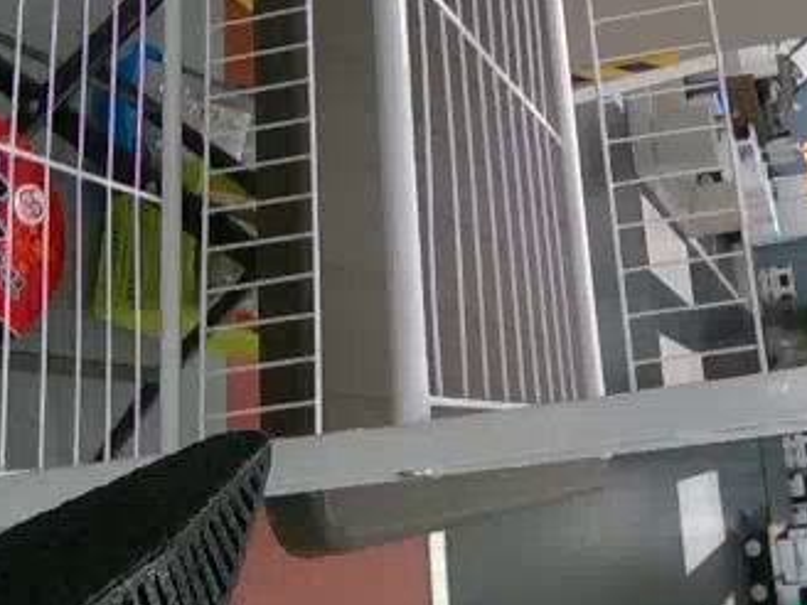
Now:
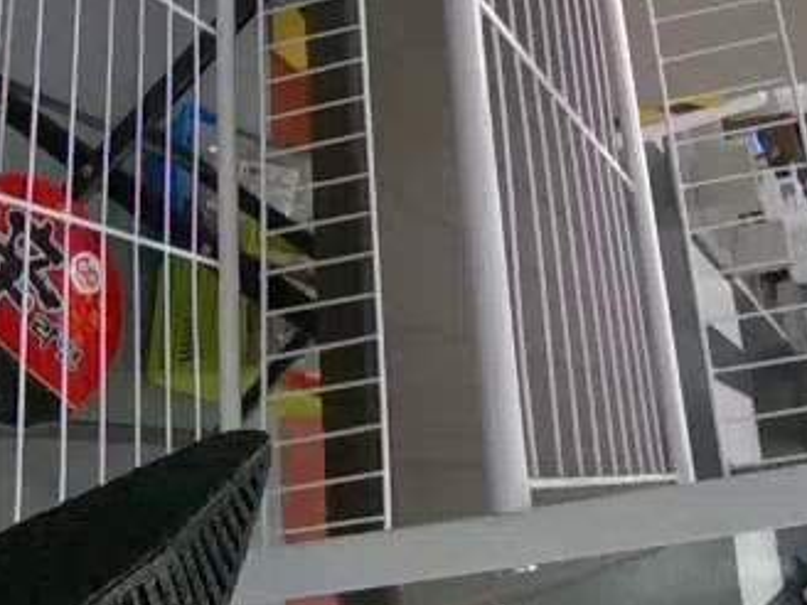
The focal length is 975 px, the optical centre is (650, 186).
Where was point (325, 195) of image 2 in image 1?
[268, 138]
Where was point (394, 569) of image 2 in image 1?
[306, 472]
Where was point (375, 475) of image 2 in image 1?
[307, 404]
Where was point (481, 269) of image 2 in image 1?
[393, 208]
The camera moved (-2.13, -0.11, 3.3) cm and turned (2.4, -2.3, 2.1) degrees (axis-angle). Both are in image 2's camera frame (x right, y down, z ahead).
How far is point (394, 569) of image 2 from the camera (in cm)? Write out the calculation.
Same point in image 1: (306, 472)
Lens distortion: small
With the camera's turn undone = (306, 472) rotated by (-2.4, 2.3, -2.1) degrees = (357, 525)
Parallax in y = 525 - 569 = -44 px
Pixels from centre = 525 - 186 = 339 px
Depth = (focal length * move down - pixels from centre * move ahead) / parallax = (975 * (-0.11) - 339 * 3.3) / (-44) = (-107.25 - 1118.7) / (-44) = -1225.95 / (-44) = 27.9 cm
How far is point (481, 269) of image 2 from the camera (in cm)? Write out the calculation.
Same point in image 1: (393, 208)
Lens distortion: small
With the camera's turn undone = (393, 208) rotated by (-2.4, 2.3, -2.1) degrees = (436, 257)
Parallax in x = 436 - 481 = -45 px
Pixels from centre = 436 - 650 = -214 px
Depth = (focal length * move right - pixels from centre * move ahead) / parallax = (975 * (-2.13) - (-214) * 3.3) / (-45) = (-2076.75 - (-706.2)) / (-45) = -1370.55 / (-45) = 30.5 cm
